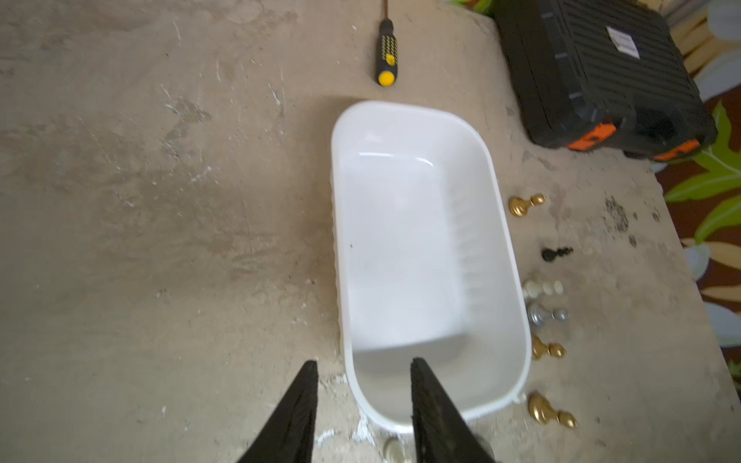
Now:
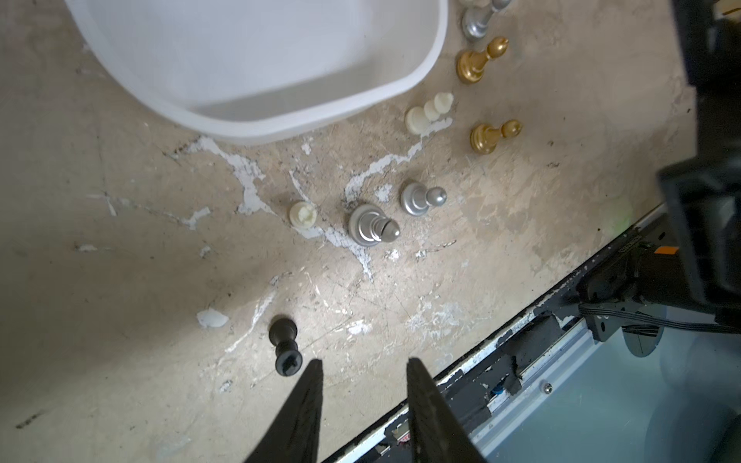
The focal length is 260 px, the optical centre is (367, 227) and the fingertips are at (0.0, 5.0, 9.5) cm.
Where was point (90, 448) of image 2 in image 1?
out of view
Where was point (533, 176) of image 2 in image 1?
[582, 451]
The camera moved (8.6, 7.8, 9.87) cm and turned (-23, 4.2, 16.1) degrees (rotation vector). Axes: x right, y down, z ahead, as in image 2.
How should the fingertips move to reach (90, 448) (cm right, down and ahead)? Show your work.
Match in image 1: out of view, so can't triangulate
Depth ≈ 14.4 cm
Right of the camera ≈ -15.4 cm
Down from the camera ≈ 11.6 cm
From the fingertips = (right, down, depth) − fingertips = (-15.4, 11.6, 14.4) − (0.0, 5.0, 9.5) = (-15.4, 6.6, 4.9) cm
Between the fingers? no
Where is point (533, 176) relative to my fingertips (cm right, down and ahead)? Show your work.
Match in image 1: (582, 451)
Lens distortion: small, but non-square pixels can throw off triangulation
Depth ≈ 26.0 cm
Right of the camera ≈ 16.6 cm
Down from the camera ≈ -4.8 cm
From the fingertips = (right, down, depth) − fingertips = (16.6, -4.8, 26.0) − (0.0, 5.0, 9.5) = (16.6, -9.8, 16.5) cm
Between the fingers? no
